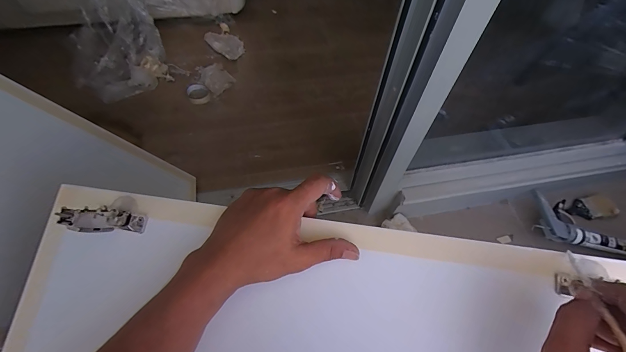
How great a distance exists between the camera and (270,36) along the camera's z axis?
125.6cm

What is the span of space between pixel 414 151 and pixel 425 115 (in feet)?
0.375

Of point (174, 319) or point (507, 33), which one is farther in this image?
point (507, 33)

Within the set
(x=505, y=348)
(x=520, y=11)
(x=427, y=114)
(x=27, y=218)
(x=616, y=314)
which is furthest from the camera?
(x=520, y=11)

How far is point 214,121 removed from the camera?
1.024 metres

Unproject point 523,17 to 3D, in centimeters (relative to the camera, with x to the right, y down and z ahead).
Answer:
(71.5, -53.8, 101.8)

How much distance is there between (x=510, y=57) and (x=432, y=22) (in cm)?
86.7

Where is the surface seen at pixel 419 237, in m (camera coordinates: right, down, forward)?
(0.113, 0.065, 0.316)

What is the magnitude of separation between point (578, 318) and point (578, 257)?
10.6 cm

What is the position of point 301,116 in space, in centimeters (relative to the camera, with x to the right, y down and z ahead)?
(-4.2, -21.4, 107.9)

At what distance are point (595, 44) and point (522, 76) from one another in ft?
0.642

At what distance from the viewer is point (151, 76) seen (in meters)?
1.032

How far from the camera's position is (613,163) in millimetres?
893

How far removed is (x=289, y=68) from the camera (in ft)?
3.763

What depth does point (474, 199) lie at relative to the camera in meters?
0.941

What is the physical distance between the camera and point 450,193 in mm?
830

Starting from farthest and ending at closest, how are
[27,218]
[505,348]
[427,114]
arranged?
[427,114], [27,218], [505,348]

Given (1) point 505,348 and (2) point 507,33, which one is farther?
(2) point 507,33

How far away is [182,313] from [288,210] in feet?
0.417

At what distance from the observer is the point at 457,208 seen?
3.102 feet

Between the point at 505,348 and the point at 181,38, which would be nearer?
the point at 505,348

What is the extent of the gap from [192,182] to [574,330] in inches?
33.29

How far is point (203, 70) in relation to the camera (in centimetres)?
105.2
